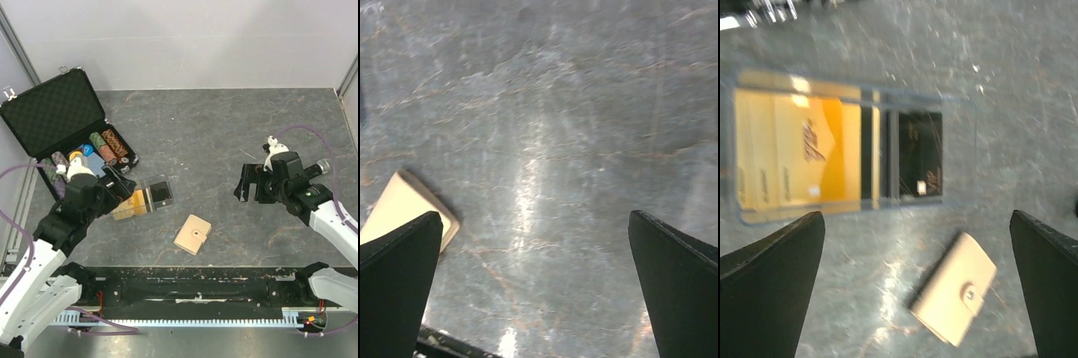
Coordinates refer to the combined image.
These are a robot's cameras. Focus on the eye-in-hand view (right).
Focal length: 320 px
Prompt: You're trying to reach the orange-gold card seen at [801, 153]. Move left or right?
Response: Pretty sure it's left.

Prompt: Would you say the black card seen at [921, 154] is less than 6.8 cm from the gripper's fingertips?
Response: Nope

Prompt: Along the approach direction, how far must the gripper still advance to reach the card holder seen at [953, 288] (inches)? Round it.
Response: 2 in ahead.

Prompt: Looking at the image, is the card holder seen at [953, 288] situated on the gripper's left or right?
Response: Pretty sure it's right.

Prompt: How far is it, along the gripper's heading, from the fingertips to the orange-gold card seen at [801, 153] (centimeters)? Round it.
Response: 10 cm or so.

